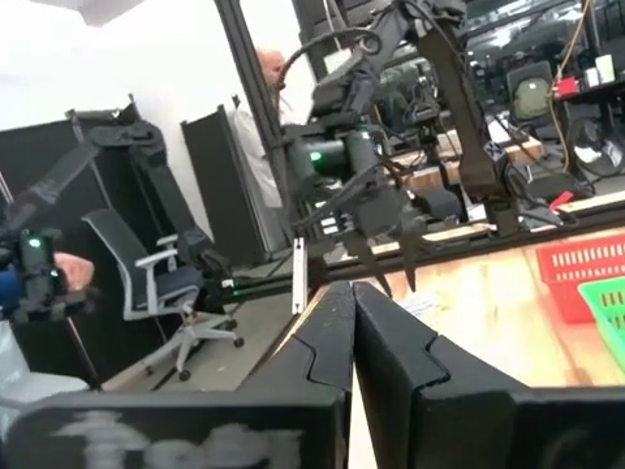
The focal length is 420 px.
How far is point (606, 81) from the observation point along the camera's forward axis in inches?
137.31

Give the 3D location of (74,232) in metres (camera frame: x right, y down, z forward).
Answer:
(-1.596, -0.013, 2.867)

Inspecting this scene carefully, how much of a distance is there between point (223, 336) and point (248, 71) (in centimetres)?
255.0

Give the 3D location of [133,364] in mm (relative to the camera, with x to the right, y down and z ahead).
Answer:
(-1282, 928, 3057)

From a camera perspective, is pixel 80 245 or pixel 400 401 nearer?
pixel 400 401

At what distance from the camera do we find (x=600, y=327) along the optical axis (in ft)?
1.25

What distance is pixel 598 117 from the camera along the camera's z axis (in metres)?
3.54

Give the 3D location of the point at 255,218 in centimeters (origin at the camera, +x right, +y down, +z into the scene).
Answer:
(-49.9, -14.4, 377.4)

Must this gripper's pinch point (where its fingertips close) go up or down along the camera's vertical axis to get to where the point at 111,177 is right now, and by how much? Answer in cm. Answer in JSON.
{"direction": "up", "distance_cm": 45.1}

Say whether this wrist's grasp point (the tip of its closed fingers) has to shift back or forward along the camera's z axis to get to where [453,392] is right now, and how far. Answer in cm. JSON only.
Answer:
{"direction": "back", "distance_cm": 5.4}

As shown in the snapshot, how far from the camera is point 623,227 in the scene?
66.2cm

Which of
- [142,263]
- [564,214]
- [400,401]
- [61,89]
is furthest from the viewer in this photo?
[61,89]

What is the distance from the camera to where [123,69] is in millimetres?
3738

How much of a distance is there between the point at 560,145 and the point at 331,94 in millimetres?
3762

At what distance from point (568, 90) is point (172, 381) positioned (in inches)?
152.30

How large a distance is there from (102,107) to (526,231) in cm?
377.1

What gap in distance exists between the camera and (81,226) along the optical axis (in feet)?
9.62

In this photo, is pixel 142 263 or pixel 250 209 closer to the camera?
pixel 142 263

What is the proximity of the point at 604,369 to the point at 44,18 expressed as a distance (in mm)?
4248

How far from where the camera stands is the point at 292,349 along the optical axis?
70mm

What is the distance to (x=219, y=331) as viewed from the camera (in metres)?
3.09

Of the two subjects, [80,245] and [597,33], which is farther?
[597,33]

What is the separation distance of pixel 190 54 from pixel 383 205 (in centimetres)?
368.1

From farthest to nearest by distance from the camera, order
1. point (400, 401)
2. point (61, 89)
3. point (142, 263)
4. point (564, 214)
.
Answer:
point (61, 89) → point (142, 263) → point (564, 214) → point (400, 401)

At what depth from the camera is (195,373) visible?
276.2cm

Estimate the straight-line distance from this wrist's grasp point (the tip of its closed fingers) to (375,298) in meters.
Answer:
0.02

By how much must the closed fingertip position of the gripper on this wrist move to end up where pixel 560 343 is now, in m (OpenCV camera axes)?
(0.249, 0.097, 0.331)
